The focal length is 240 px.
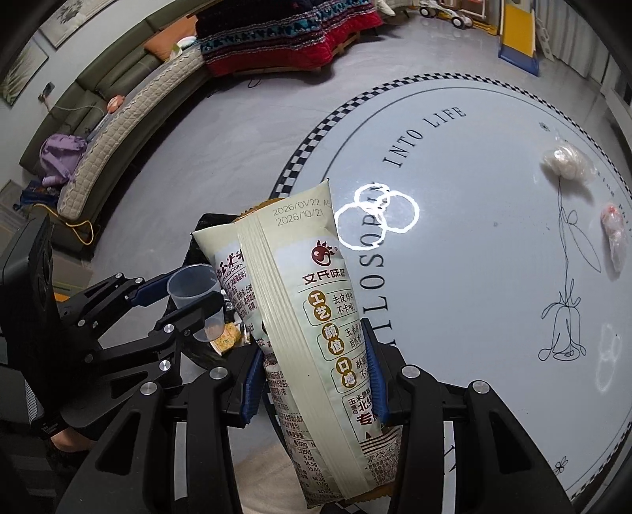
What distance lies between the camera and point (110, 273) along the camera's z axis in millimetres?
986

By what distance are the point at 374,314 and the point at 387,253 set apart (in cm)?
6.2

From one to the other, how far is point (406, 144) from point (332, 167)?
103mm

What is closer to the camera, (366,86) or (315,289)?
(315,289)

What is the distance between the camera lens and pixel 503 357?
17.2 cm

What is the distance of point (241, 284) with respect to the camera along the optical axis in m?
0.097

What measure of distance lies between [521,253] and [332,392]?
0.257 meters

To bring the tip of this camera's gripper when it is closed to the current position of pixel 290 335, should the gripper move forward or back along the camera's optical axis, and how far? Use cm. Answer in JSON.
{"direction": "back", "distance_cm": 4.3}

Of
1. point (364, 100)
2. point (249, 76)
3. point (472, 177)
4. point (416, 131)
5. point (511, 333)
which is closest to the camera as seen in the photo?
point (511, 333)

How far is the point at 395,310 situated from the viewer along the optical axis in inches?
8.53

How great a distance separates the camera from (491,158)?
0.238 meters

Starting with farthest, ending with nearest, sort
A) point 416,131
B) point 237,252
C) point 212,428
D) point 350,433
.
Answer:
point 416,131
point 237,252
point 350,433
point 212,428

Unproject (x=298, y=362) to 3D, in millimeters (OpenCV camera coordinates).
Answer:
(-6, 35, 84)

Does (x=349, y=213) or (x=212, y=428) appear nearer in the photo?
(x=212, y=428)

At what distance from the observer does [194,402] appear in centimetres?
6.1

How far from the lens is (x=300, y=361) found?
0.274 feet

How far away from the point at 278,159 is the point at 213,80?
1.300 metres

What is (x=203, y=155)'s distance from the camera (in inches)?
41.10

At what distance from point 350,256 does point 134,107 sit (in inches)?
61.28

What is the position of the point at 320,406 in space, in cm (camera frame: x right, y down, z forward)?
(0.2, 5.1, 7.9)

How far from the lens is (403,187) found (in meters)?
0.254

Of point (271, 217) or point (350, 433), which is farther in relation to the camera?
point (271, 217)

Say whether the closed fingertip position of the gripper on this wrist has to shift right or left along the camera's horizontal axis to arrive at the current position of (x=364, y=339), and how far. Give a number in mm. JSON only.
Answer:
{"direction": "right", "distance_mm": 20}

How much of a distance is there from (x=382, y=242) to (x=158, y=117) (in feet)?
5.462

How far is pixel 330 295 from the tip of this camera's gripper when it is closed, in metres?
0.045

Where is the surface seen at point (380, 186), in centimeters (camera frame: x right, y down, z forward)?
(7.5, -9.2, 26.1)

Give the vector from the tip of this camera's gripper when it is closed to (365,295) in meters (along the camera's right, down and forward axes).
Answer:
(0.047, -0.008, 0.099)
